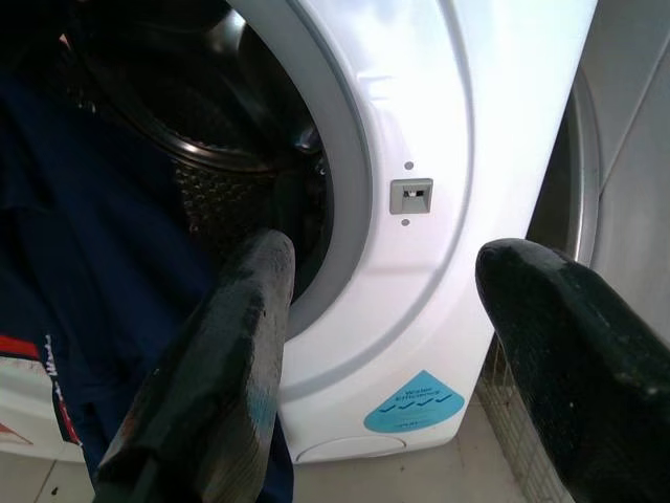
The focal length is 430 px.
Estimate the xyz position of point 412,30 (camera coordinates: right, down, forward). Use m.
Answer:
(0.041, -0.109, 0.213)

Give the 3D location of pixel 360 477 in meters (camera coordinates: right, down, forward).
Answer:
(0.040, 0.316, 0.572)

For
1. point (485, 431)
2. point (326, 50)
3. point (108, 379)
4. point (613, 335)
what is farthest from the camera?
point (485, 431)

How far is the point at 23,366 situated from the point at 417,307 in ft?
1.182

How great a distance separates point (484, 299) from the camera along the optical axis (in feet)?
0.320

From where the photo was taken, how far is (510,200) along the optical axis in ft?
0.901

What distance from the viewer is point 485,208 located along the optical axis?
0.277 meters

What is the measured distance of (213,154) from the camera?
2.102 ft

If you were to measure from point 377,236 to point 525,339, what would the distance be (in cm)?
21.8

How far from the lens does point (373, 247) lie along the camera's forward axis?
0.301m

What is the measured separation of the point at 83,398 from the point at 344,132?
0.252 m

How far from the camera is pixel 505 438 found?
0.578 meters

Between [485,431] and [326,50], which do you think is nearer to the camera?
[326,50]

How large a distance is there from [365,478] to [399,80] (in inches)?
20.90

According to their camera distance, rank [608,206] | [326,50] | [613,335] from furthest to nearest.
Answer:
[608,206], [326,50], [613,335]

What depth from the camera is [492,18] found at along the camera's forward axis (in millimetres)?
205

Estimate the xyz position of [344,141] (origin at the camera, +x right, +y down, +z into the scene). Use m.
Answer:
(0.008, -0.062, 0.253)

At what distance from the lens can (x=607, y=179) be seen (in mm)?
350

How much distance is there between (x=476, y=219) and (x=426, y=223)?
0.034 meters

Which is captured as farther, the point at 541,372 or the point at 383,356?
the point at 383,356

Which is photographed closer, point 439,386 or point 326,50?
point 326,50

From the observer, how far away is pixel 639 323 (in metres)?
0.062

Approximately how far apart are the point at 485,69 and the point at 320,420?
0.364m
